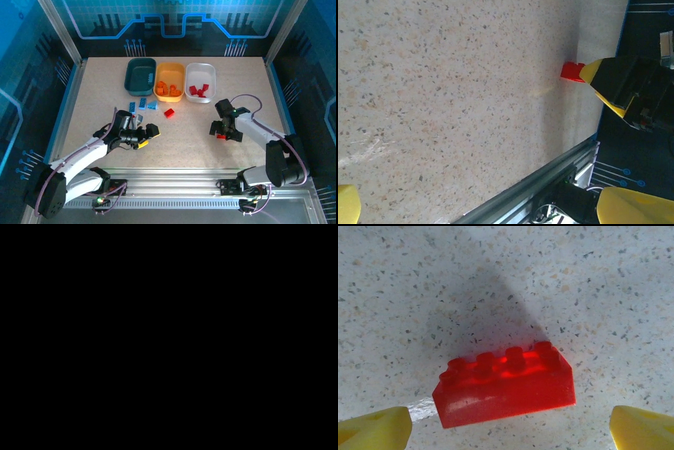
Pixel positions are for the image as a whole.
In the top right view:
the red brick at (572, 70) left-right relation to gripper = right
the red brick at (572, 70) forward separation from the jaw tips along the approach axis (metres) = 0.285
